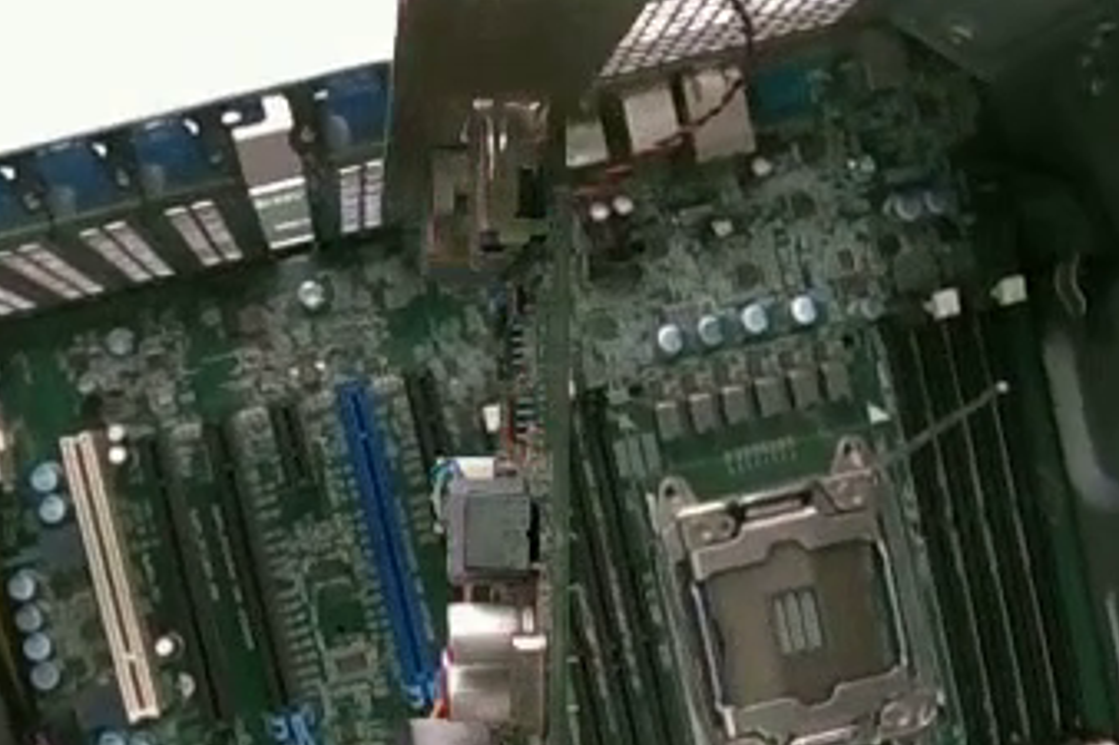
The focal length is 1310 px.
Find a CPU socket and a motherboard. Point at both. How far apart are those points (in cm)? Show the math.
CPU socket: at (786, 581), depth ≈ 39.6 cm
Motherboard: at (832, 653), depth ≈ 39.7 cm
Offset across the image ≈ 2.7 cm
Depth offset = 39.7 - 39.6 = 0.1 cm
Total distance = √(offset across the image² + depth offset²) = √(2.7² + 0.1²) = 2.7 cm
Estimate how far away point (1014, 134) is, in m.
0.38
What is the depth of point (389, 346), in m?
0.39
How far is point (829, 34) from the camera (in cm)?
36.2
